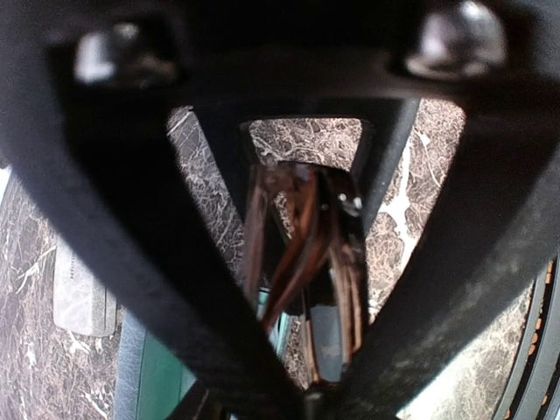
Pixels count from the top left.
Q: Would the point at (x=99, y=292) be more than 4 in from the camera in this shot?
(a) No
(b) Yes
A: b
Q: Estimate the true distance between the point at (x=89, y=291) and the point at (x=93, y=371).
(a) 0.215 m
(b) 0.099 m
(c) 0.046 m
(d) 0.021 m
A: b
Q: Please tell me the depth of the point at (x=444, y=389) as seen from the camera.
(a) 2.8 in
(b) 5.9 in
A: b
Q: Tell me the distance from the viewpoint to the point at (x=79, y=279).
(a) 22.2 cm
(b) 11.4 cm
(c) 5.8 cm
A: a
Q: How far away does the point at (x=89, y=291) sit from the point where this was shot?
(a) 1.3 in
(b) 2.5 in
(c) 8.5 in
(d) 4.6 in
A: c
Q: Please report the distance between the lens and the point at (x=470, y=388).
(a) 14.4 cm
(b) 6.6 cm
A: a
